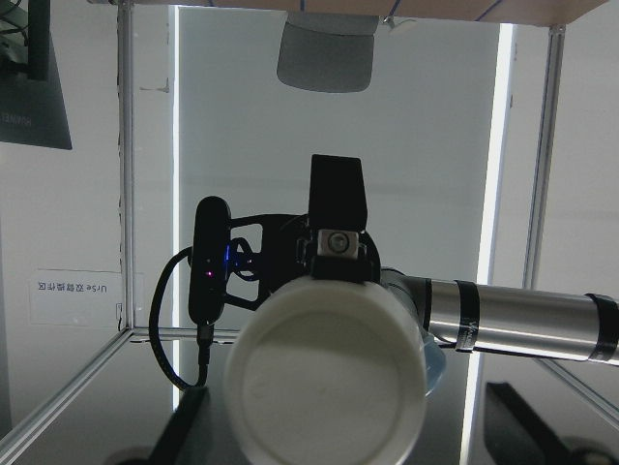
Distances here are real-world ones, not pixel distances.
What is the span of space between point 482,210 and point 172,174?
5.565 ft

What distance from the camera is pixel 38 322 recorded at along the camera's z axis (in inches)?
99.18

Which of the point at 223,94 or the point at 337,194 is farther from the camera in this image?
the point at 223,94

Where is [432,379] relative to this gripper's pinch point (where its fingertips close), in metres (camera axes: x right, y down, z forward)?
(0.098, 0.075, 0.246)

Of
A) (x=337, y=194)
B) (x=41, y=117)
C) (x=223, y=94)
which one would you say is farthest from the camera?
(x=223, y=94)

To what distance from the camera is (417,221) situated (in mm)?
2481

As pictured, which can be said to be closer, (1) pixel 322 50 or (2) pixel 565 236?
(1) pixel 322 50

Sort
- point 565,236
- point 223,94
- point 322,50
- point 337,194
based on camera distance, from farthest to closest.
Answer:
point 565,236 > point 223,94 > point 322,50 > point 337,194

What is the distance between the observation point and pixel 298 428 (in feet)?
0.40

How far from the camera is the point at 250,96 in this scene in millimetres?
2349

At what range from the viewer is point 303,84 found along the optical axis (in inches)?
79.04

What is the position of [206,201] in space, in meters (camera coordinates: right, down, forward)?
(-0.070, -0.021, 0.299)

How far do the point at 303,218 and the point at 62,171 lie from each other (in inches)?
98.51

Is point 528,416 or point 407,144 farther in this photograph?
point 407,144

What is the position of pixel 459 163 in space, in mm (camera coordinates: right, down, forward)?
(801, -374, 2431)

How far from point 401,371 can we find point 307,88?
6.580ft

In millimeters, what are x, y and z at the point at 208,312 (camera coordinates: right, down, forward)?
(-69, 54, 302)

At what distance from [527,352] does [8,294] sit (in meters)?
2.77

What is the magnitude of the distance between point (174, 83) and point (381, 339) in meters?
2.46

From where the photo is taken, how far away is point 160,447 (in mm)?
112

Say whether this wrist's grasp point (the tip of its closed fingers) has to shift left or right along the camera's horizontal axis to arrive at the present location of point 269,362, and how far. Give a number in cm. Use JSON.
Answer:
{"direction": "left", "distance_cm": 2.3}

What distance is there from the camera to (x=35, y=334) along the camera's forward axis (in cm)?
253.0

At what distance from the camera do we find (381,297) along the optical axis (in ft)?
0.44

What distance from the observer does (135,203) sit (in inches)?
50.12

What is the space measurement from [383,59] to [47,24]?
171.4 cm

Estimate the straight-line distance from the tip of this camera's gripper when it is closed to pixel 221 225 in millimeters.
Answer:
170

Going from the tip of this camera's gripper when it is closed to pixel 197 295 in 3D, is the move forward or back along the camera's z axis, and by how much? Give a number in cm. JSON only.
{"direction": "forward", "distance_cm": 14.0}
